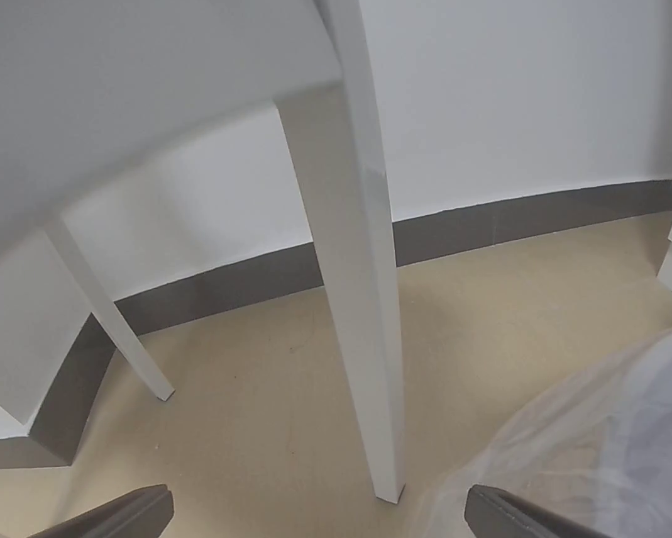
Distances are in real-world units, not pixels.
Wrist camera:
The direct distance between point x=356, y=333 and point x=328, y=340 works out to 14.0 in.
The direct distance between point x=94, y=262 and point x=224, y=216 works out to 10.4 in.
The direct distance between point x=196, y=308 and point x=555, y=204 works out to 29.2 in.
